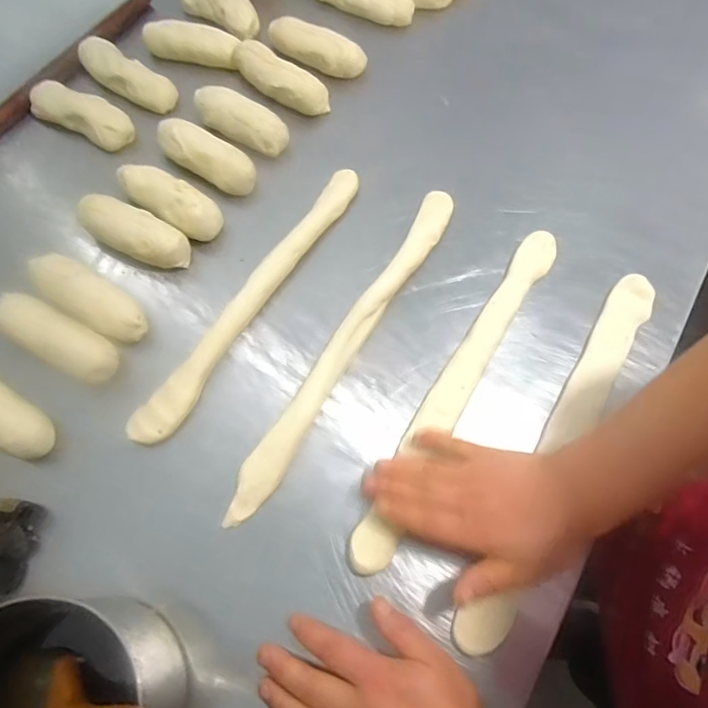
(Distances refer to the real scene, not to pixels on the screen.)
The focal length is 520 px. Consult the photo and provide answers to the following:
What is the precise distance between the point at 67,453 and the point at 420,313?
14.04 inches

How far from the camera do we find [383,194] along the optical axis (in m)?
0.577

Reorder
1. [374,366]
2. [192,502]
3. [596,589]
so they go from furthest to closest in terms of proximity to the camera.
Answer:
[596,589] > [374,366] > [192,502]

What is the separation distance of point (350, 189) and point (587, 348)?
0.975 feet

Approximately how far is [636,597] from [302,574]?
0.390 meters

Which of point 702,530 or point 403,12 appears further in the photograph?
point 403,12

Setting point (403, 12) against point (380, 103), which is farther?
point (403, 12)

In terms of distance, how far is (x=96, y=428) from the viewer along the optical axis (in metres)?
0.475

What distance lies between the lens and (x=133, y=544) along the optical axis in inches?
17.06

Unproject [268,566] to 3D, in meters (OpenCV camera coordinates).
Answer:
(-0.071, 0.176, 0.433)

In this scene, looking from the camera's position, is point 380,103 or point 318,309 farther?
point 380,103

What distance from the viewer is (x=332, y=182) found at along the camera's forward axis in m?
0.585

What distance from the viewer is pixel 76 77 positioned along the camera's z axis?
0.661 meters

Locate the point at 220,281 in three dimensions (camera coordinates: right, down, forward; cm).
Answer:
(-13.7, -7.4, 53.6)

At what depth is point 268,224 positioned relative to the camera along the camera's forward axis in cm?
58.1

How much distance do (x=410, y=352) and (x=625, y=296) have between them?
0.752ft

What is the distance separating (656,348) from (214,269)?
451 millimetres

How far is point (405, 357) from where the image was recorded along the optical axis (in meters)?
0.504

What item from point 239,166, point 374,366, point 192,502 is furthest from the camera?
point 239,166

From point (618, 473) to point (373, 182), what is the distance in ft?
1.269

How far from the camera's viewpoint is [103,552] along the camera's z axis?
0.431 m

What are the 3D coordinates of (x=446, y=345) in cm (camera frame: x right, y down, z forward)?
(9.1, -0.9, 51.2)

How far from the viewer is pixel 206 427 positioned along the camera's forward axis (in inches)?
18.25
